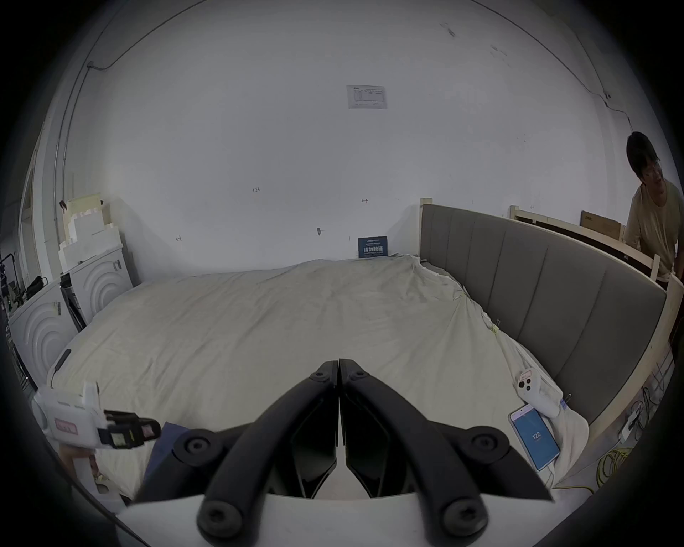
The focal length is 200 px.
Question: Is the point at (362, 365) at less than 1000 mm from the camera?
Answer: yes

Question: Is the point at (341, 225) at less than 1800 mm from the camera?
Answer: yes

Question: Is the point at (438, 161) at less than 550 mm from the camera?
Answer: no

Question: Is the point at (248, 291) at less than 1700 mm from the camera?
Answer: yes

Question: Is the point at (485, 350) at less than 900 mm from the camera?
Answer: yes

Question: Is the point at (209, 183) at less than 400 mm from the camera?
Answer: no

